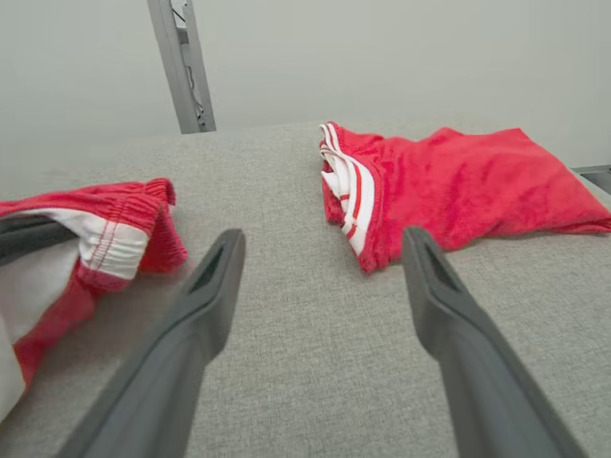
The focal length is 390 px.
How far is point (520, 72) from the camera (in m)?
0.80
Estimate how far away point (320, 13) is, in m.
0.69
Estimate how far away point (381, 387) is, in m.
0.19
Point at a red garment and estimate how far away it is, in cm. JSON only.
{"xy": [474, 186], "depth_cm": 28.7}
